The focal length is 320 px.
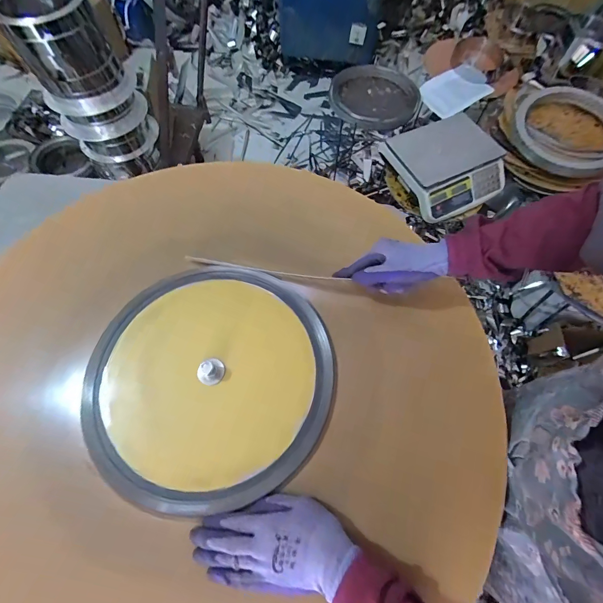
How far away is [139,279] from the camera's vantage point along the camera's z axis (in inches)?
26.06

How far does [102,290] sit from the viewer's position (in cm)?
64.9

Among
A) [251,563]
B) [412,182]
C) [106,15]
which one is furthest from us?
[106,15]

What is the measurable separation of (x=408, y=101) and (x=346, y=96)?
0.880 ft

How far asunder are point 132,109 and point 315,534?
140.4cm

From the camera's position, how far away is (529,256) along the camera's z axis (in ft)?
1.262

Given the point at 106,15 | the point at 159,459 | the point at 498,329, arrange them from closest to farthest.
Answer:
the point at 159,459
the point at 498,329
the point at 106,15

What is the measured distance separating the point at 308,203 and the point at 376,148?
1.487m

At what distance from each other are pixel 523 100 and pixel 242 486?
1515 mm

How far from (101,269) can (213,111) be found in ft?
5.472

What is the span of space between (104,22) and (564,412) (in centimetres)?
271.2

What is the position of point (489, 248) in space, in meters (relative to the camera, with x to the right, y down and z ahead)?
(0.239, -0.067, 0.390)

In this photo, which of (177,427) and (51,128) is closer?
(177,427)

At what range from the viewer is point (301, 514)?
1.198 feet

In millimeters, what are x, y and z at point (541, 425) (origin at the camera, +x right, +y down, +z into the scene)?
(223, 116, 284)

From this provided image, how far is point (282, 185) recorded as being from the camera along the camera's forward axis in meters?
0.578

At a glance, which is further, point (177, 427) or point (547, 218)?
point (177, 427)

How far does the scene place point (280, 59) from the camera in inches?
82.41

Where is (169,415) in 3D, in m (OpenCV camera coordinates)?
(-0.178, 0.155, 0.434)

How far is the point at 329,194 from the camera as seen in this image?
0.571 meters

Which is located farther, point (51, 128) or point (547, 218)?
point (51, 128)

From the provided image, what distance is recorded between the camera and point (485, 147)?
1.069 meters

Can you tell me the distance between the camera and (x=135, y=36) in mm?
2125
